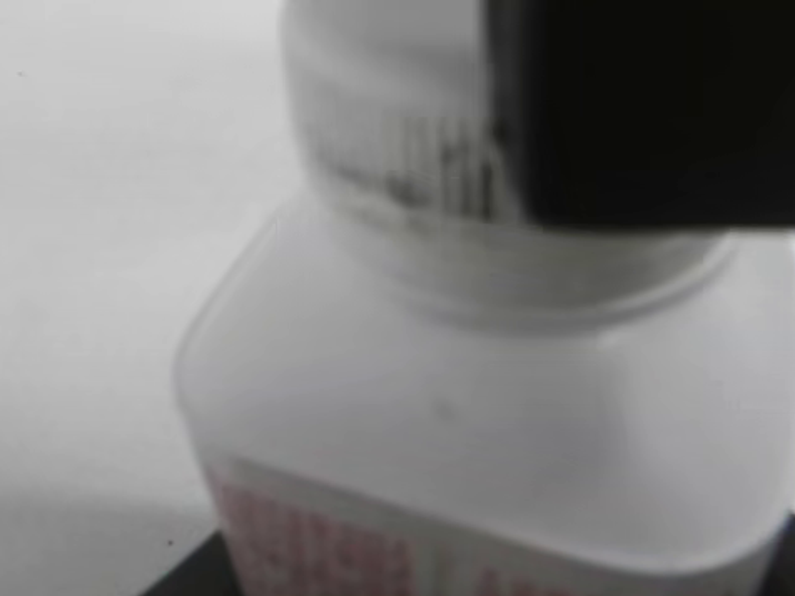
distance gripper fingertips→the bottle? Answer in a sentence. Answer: The distance separating the bottle from the fingertips is 0.034 m.
